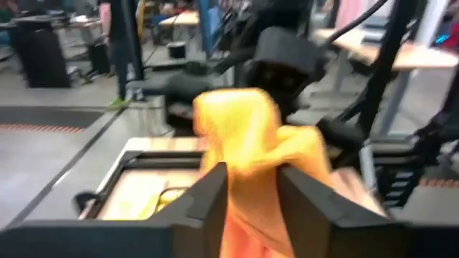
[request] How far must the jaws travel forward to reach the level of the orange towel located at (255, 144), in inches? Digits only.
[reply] 0.3
